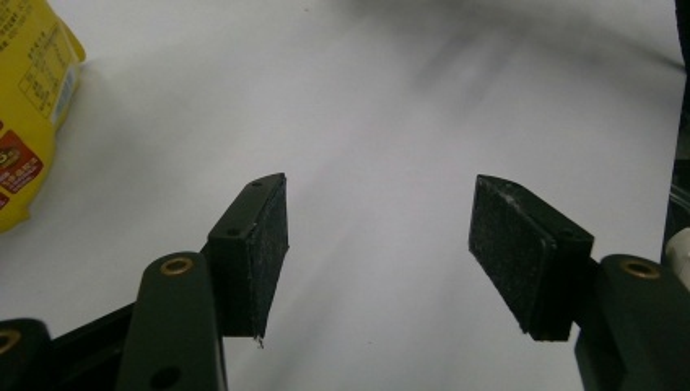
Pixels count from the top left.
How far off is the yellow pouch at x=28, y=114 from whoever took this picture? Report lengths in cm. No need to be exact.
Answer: 14 centimetres, roughly.
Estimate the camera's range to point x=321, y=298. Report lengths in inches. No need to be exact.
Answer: About 6 inches.
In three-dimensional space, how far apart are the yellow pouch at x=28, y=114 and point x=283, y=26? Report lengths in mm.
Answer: Roughly 153 millimetres.
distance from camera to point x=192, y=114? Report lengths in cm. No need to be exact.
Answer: Roughly 19 centimetres from the viewpoint.
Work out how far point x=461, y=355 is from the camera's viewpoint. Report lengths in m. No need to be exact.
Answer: The camera is 0.17 metres from point x=461, y=355.
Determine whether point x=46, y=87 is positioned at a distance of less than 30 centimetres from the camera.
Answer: Yes
